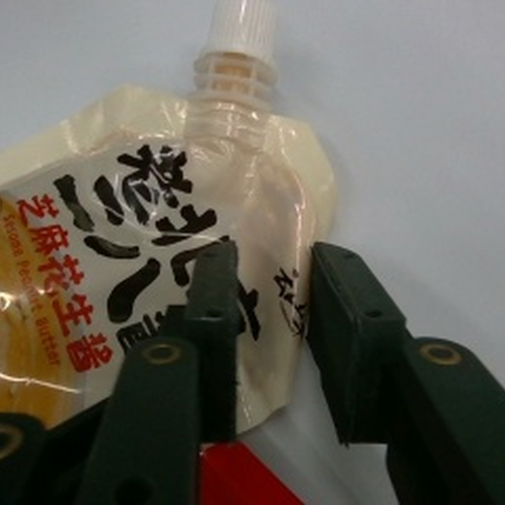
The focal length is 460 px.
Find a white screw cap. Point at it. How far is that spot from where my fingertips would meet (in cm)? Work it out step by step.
Where the fingertips would meet: pixel (270, 278), depth: about 11.2 cm
White screw cap: pixel (243, 28), depth: about 9.4 cm
Forward = object depth - fingertip depth = 9.4 - 11.2 = -1.8 cm
Right of the fingertips: about -0.7 cm
Down from the fingertips: about -5.3 cm
Distance = sqrt(forward^2 + right^2 + down^2) = sqrt((-1.8)^2 + (-0.7)^2 + (-5.3)^2) = 5.6 cm
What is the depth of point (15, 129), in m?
0.134
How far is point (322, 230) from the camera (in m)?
0.097
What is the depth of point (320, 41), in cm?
14.3
